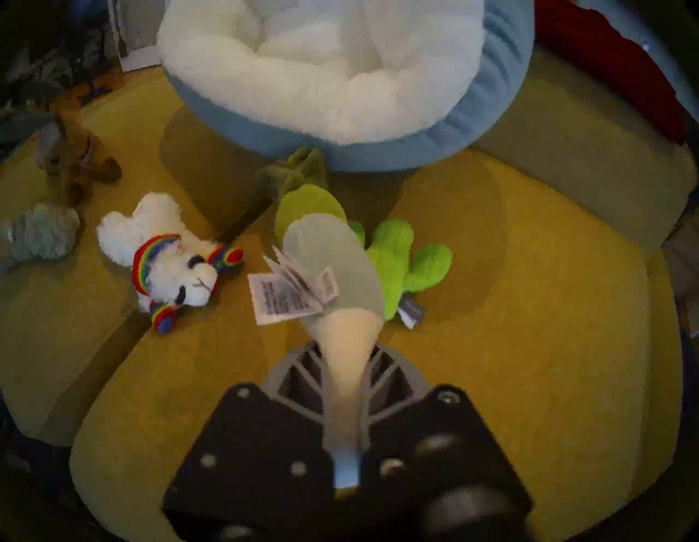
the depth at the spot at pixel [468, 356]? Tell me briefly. Around 22.1 cm.
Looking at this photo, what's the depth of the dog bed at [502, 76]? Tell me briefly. 15.5 cm.
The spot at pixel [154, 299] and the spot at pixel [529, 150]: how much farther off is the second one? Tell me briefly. 18.0 cm behind.
